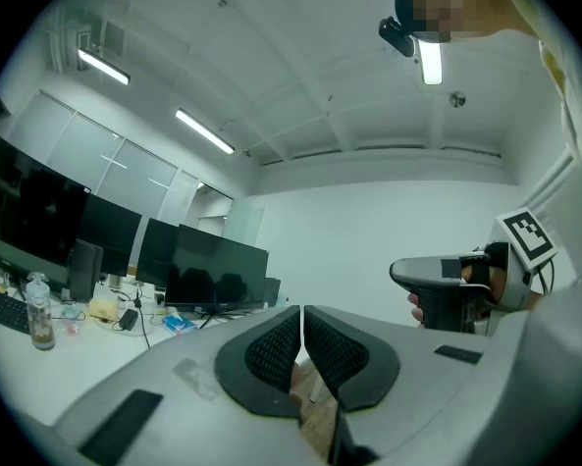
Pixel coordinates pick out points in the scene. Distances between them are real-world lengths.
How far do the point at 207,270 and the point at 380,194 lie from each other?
210.9 centimetres

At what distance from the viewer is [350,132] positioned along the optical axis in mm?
2212

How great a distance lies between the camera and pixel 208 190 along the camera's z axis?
129.52 inches

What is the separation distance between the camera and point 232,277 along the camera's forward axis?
77.3 centimetres

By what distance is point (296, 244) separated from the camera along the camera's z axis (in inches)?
89.94

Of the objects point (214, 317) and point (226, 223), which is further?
point (226, 223)

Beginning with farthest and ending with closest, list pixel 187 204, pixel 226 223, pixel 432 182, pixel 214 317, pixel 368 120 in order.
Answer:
pixel 226 223
pixel 187 204
pixel 368 120
pixel 432 182
pixel 214 317

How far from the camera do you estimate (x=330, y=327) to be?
74mm

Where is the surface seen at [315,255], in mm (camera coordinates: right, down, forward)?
(343, 318, 2040)

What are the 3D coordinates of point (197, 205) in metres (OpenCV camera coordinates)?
(-2.204, -0.647, 3.175)

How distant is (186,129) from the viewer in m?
2.30

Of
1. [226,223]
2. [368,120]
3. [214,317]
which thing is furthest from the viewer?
[226,223]

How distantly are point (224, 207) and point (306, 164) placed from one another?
2.24 metres

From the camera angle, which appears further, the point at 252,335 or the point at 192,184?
the point at 192,184

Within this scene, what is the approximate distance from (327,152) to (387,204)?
179.5 cm

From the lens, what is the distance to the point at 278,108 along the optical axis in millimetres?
2140

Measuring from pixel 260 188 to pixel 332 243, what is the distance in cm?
253.4

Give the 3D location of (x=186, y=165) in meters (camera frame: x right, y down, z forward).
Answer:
(-2.075, -1.339, 2.476)

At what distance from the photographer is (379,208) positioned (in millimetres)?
1746

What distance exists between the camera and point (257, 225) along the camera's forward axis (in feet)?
9.84

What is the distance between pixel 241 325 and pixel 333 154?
3081mm

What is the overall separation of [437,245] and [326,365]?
76.96 inches

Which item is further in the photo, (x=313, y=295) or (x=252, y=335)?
(x=313, y=295)
